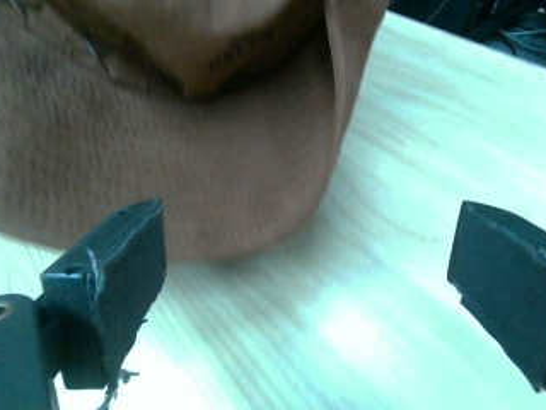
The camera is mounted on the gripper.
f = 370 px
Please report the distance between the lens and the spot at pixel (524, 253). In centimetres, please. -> About 7.2 centimetres from the camera.
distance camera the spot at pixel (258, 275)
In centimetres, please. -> The camera is 22.7 centimetres from the spot at pixel (258, 275).
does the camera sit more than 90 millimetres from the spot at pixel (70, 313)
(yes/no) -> No.
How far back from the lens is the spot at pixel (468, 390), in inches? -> I'd say 7.0 inches.
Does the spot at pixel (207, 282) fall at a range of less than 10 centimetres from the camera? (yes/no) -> No.
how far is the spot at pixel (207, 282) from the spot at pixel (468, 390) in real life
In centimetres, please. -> That's roughly 14.8 centimetres.
